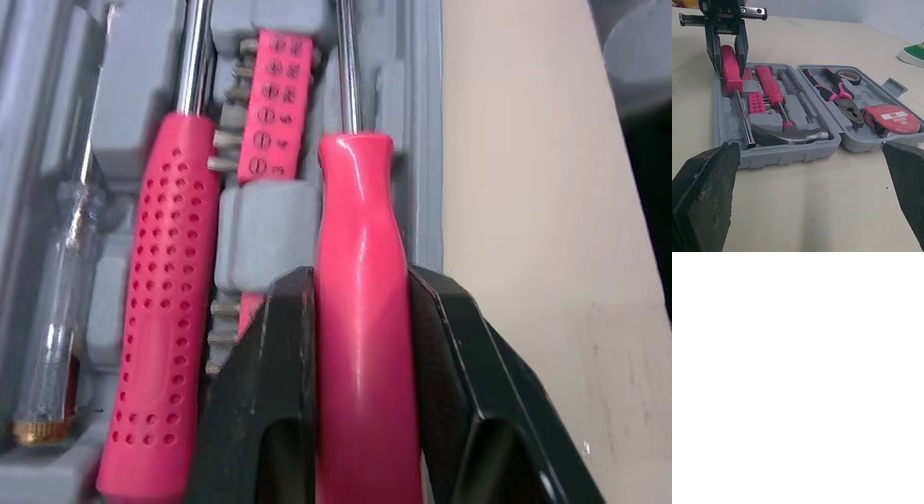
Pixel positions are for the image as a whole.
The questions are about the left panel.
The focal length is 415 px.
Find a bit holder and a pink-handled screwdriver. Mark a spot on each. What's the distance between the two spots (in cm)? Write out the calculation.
Bit holder: at (271, 116), depth: about 11.0 cm
Pink-handled screwdriver: at (159, 314), depth: about 10.0 cm
Difference in the image plane: about 5.7 cm
Depth difference = 11.0 - 10.0 = 1.0 cm
Total distance = sqrt(difference in the image plane^2 + depth difference^2) = sqrt(5.7^2 + 1.0^2) = 5.8 cm
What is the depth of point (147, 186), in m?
0.108
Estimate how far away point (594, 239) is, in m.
0.131
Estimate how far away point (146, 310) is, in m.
0.100
